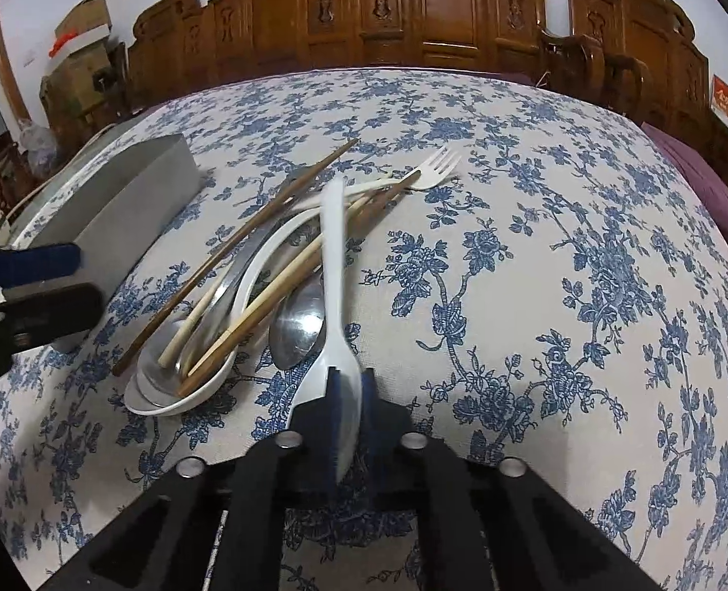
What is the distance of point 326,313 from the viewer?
0.146m

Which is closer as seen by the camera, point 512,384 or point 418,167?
point 512,384

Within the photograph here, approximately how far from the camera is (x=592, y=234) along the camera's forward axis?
17.9 cm

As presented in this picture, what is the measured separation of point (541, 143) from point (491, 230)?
0.177 meters

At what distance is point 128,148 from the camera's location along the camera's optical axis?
0.795 feet

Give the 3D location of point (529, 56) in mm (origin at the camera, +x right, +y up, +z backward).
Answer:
(589, 836, -753)

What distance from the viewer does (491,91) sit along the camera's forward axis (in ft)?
1.242

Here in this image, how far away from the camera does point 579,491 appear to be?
0.090 m

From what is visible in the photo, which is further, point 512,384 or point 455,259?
point 455,259

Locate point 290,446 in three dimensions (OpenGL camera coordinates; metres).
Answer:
(-0.019, -0.039, -0.073)

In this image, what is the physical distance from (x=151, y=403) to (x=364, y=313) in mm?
111

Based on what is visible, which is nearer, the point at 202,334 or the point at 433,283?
the point at 202,334

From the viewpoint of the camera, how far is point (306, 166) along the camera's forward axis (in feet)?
0.820

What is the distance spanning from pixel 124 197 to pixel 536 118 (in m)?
0.439

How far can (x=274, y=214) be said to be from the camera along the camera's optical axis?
180 millimetres

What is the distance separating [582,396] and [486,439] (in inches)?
2.10

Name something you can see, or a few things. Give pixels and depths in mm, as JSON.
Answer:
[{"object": "white ceramic spoon", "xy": [199, 395], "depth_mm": 114}, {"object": "white plastic spoon", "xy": [335, 283], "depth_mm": 149}, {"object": "blue floral cloth", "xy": [533, 263], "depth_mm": 166}, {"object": "metal spoon", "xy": [299, 324], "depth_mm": 148}]

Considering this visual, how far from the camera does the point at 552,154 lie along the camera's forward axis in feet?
0.816
